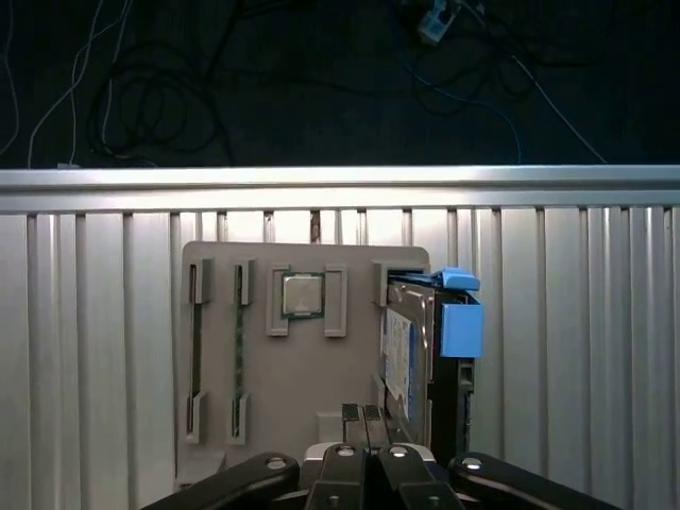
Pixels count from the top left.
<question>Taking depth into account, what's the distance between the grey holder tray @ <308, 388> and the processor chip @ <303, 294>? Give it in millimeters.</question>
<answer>Roughly 80 millimeters.</answer>
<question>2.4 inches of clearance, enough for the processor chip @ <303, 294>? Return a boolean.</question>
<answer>True</answer>
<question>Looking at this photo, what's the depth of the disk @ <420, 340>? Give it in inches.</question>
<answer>Roughly 9 inches.</answer>
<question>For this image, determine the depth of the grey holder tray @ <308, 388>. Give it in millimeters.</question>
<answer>Roughly 354 millimeters.</answer>
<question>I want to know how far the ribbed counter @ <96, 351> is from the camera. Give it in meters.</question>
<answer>Roughly 0.35 meters.</answer>
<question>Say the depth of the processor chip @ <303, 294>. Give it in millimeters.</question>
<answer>Roughly 346 millimeters.</answer>
